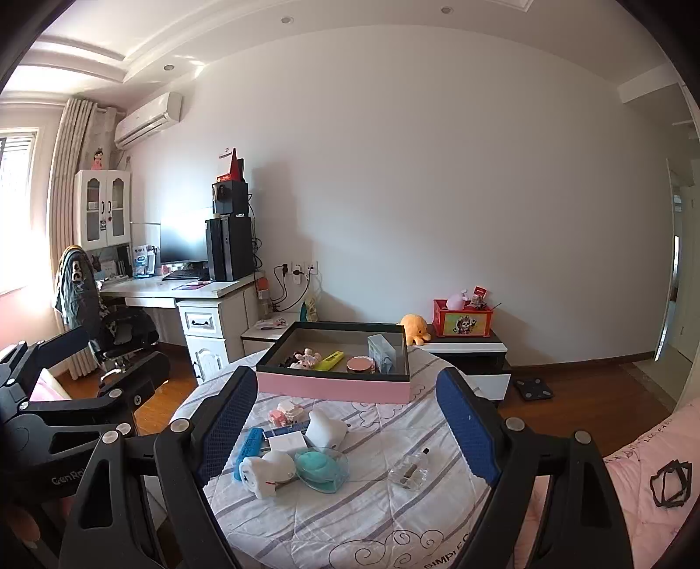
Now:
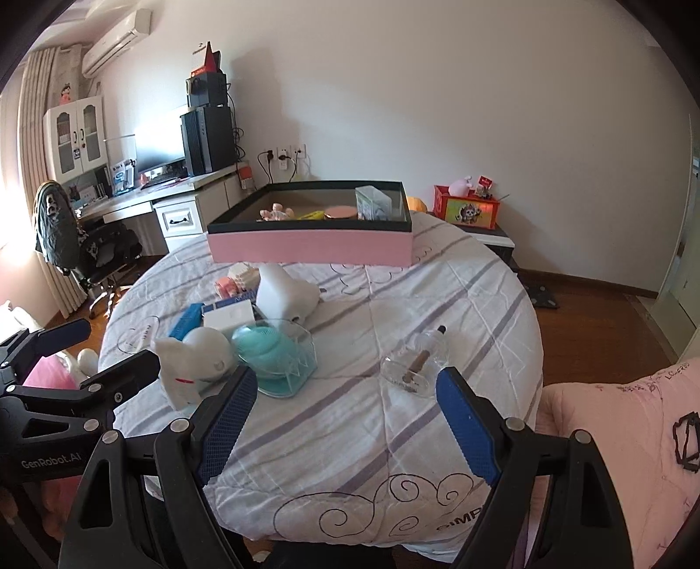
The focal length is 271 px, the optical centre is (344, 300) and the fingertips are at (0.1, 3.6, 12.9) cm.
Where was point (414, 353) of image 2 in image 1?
[408, 466]
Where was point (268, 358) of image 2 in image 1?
[321, 471]
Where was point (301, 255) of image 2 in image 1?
[329, 394]
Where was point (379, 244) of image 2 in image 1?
[386, 389]
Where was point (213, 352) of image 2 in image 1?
[287, 467]
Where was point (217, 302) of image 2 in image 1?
[274, 429]
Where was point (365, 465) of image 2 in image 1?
[380, 525]
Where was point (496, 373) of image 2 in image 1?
[461, 475]
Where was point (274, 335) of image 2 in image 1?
[323, 458]
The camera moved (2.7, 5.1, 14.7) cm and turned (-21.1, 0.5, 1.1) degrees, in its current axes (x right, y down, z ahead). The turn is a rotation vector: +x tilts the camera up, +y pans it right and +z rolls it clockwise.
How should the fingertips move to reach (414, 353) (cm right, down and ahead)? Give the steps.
Match in image 1: (408, 466)
Lens distortion: too large to triangulate
Depth ≈ 20.5 cm
Right of the camera ≈ 5.5 cm
Down from the camera ≈ 4.2 cm
Offset = (right, down, depth) - fingertips = (5.5, 4.2, 20.5) - (0.1, 3.6, 12.9) = (5.4, 0.6, 7.6) cm
Between the fingers? no
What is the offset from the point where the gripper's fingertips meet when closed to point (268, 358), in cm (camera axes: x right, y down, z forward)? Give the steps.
Match in image 1: (321, 471)
Lens distortion: large, but it has little effect on this depth
Corrected for the turn = (321, 471) rotated by (21.1, -0.5, -1.1) degrees = (324, 354)
Parallax in x = 324 - 268 = 56 px
Pixels from centre = 324 - 344 = -20 px
Depth = (focal length × move right - pixels from centre × move ahead) / parallax = (271 × 2.7 - (-20) × 14.7) / 56 = (731.7 - (-294)) / 56 = 1025.7 / 56 = 18.3 cm
Right of the camera ≈ -5.4 cm
Down from the camera ≈ 4.2 cm
Offset = (right, down, depth) - fingertips = (-5.4, 4.2, 18.3) - (0.1, 3.6, 12.9) = (-5.5, 0.6, 5.4) cm
Between the fingers? no
